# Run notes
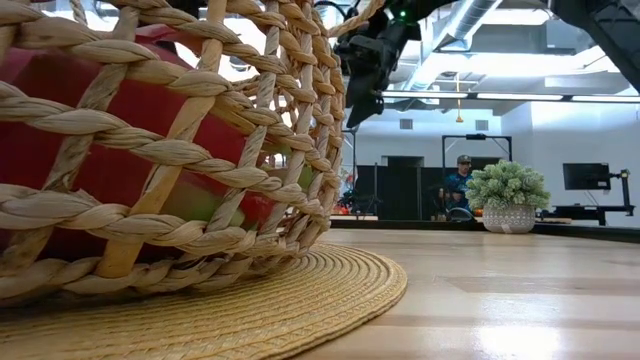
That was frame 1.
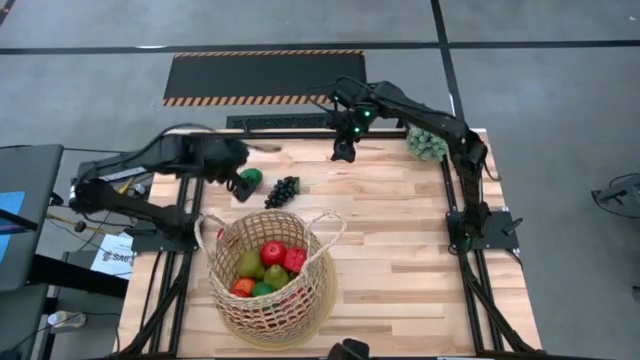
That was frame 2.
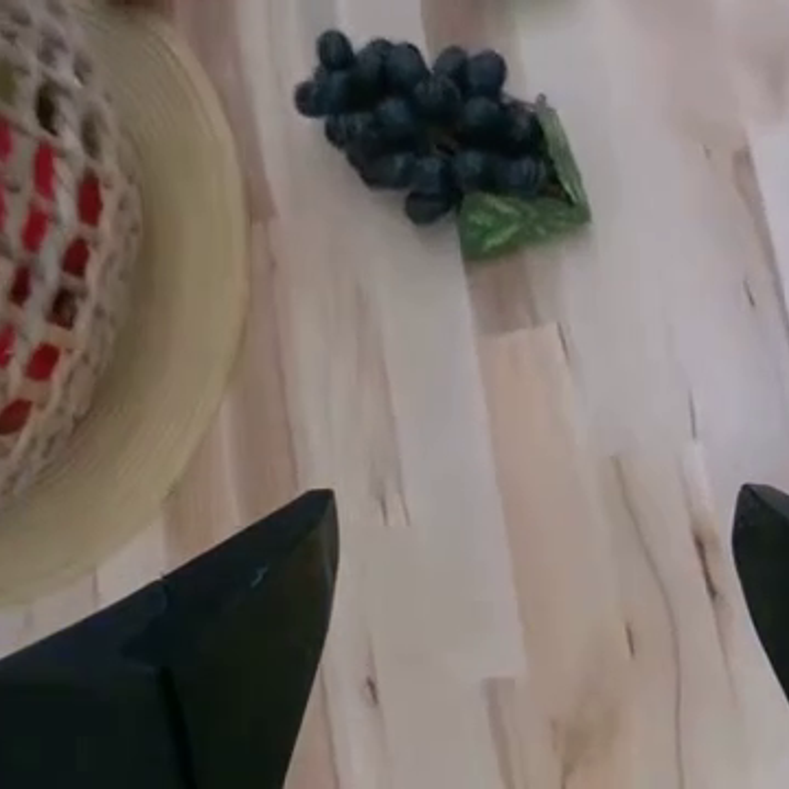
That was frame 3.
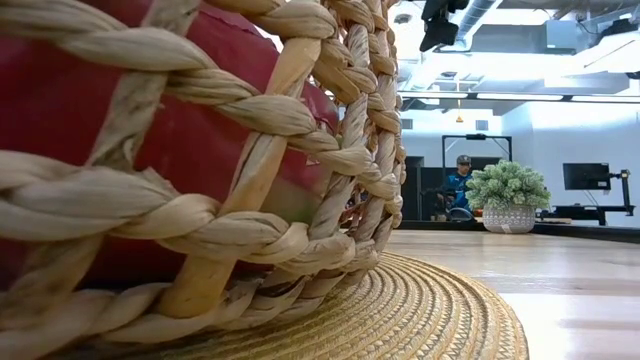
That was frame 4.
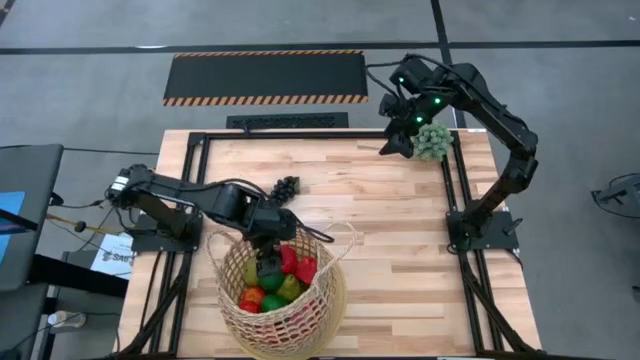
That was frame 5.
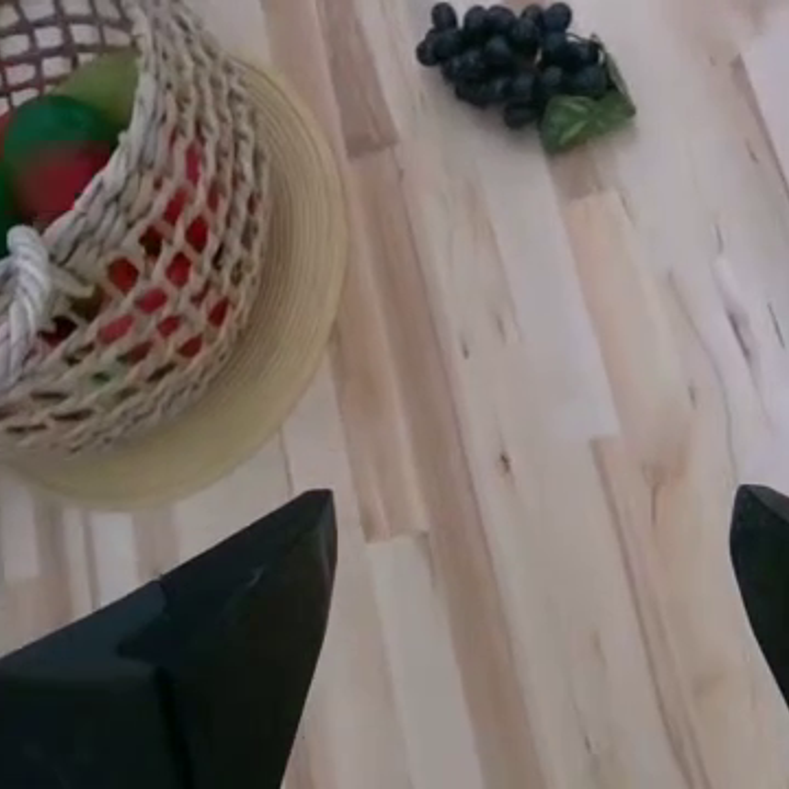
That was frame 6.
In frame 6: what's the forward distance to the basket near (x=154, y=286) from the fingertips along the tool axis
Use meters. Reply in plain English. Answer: Only counting the approach direction, the basket near (x=154, y=286) is forward of the fingertip plane by 0.264 meters.
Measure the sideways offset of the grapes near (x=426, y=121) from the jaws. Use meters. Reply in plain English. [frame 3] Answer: Laterally, the grapes near (x=426, y=121) lie away from the gripper tips by 0.029 meters to the left.
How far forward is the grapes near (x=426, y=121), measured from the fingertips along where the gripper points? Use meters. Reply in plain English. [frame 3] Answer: The forward distance from the fingertips along the gripper's pointing direction to the grapes near (x=426, y=121) is 0.222 meters.
